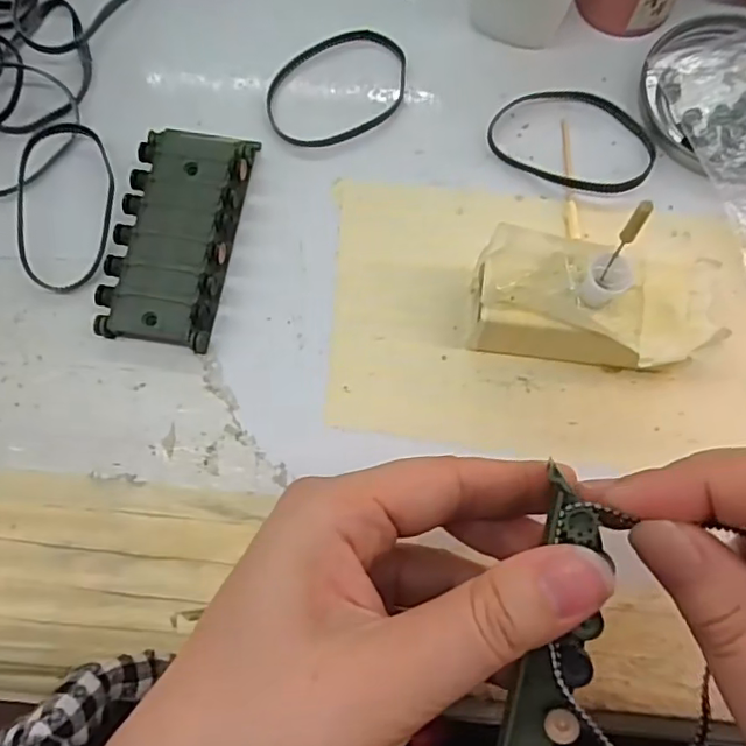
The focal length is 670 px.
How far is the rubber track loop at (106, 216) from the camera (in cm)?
27.2
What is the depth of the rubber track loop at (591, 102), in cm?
28.7
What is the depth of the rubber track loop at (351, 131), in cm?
29.6
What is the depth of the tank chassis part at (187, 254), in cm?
26.8
